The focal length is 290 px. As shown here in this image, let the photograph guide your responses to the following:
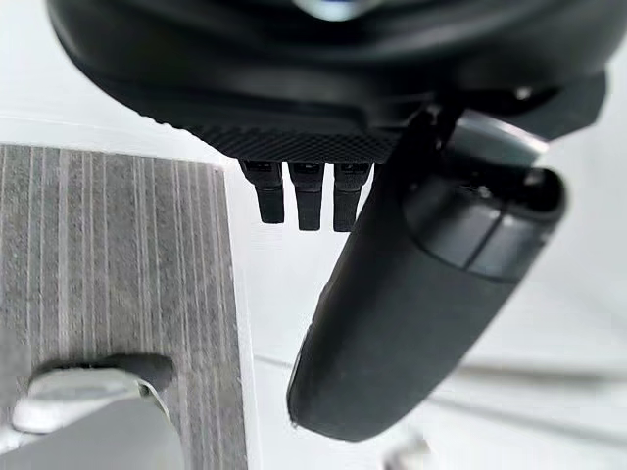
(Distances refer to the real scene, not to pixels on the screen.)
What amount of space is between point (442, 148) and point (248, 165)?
8.3 cm

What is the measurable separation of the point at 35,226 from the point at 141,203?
0.548 feet

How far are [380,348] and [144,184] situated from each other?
674mm

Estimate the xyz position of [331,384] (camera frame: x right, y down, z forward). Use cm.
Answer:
(0.1, 3.2, 6.9)

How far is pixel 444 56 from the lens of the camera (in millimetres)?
42

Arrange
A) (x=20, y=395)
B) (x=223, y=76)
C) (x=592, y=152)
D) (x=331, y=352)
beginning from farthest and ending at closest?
(x=20, y=395), (x=592, y=152), (x=331, y=352), (x=223, y=76)

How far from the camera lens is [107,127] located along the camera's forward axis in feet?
1.634

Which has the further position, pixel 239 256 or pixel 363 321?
pixel 239 256

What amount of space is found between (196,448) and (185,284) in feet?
0.994

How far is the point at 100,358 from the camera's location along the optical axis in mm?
501

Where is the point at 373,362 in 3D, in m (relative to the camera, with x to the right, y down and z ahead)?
(0.010, 0.024, 0.062)

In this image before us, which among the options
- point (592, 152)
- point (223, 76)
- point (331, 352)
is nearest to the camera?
point (223, 76)

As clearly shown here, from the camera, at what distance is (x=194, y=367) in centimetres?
56.2

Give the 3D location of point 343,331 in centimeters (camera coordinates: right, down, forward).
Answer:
(0.4, 1.8, 6.2)

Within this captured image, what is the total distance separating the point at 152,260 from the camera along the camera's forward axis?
57.1 cm

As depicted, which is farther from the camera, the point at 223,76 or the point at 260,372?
the point at 260,372

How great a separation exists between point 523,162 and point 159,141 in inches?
25.26

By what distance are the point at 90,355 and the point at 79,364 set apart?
1.9 cm

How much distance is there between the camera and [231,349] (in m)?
0.601

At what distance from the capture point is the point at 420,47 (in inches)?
1.61

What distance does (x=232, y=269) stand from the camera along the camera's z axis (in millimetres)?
638

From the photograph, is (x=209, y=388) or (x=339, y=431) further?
(x=209, y=388)

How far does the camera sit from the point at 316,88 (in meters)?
0.047
